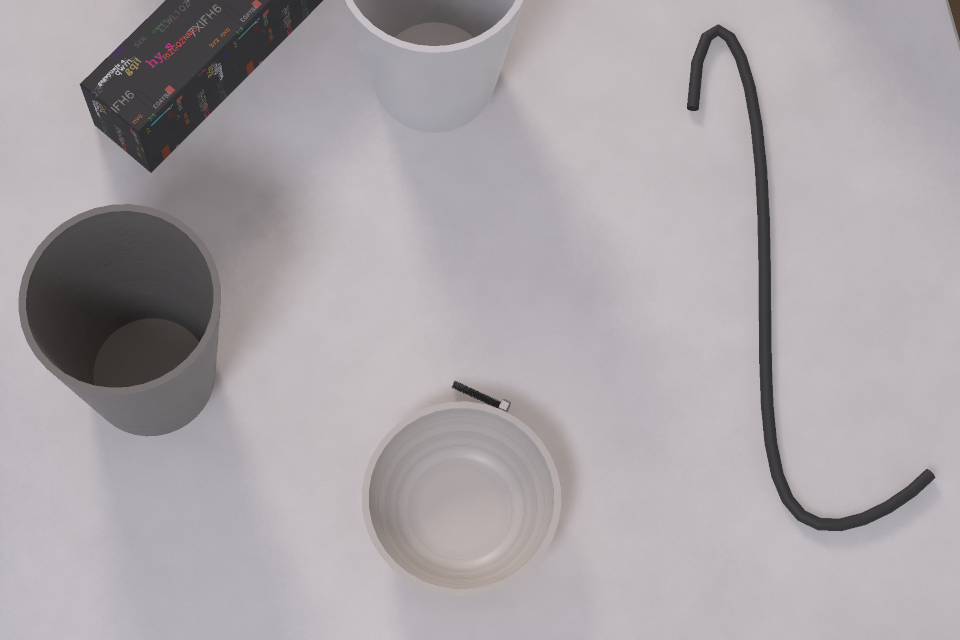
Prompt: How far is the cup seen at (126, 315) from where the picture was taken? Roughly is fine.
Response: About 98 cm.

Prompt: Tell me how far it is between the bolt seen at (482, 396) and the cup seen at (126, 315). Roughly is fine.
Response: About 16 cm.

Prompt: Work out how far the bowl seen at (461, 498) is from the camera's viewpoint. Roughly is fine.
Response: About 97 cm.

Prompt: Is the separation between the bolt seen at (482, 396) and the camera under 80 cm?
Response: No.

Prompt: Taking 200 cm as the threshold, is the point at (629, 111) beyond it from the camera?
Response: No.

